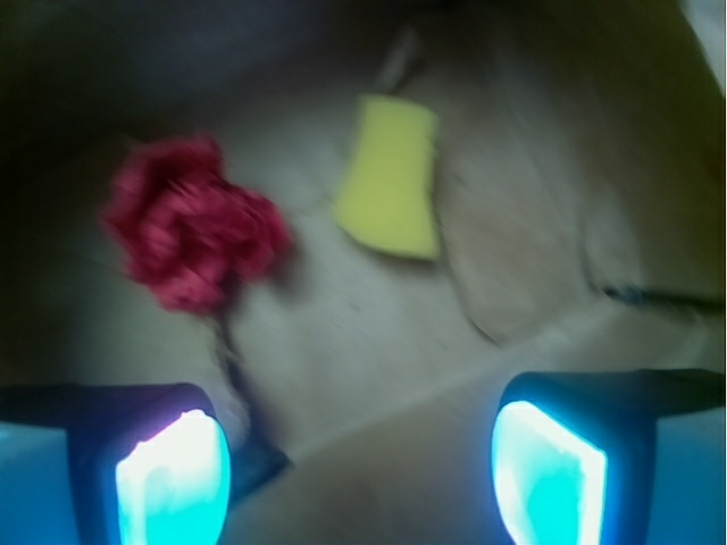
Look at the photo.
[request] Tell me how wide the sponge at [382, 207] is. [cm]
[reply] Probably around 3.1 centimetres.
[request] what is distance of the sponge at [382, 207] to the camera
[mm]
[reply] The sponge at [382, 207] sits about 139 millimetres away.
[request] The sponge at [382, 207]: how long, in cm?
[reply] It measures roughly 5.6 centimetres.
